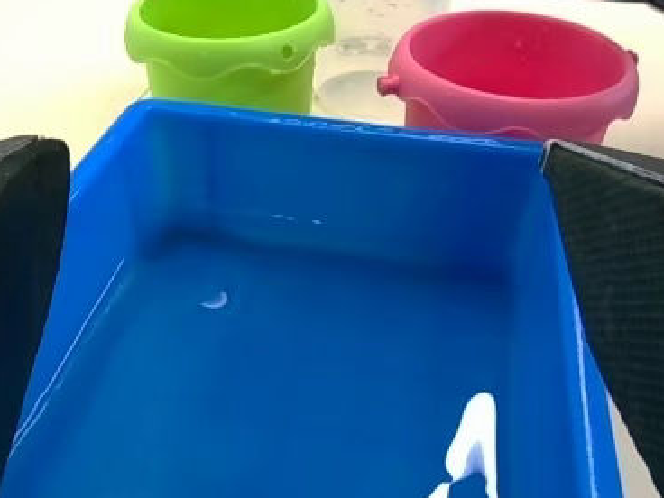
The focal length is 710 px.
What distance separates the point at x=601, y=186 from the camera? Answer: 86 mm.
the point at x=154, y=105 vs the point at x=587, y=331, which is further away Answer: The point at x=154, y=105.
Depth-wise, the point at x=150, y=453 or the point at x=192, y=143: which comes first? Answer: The point at x=150, y=453.
Depth reading at the point at x=433, y=251? Answer: 325 mm.
What's the distance to the point at x=206, y=69 from the camera position? Answer: 337 mm.
